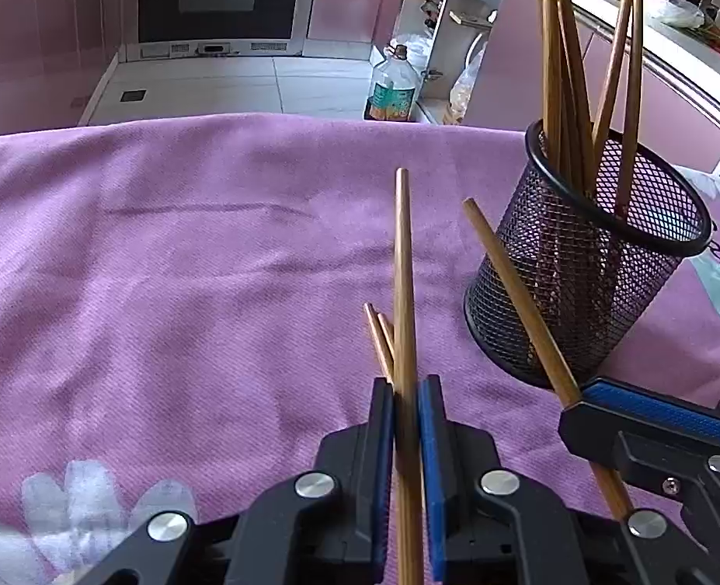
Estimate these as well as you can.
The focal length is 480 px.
pixel of the chopstick - (403, 272)
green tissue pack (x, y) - green tissue pack not found
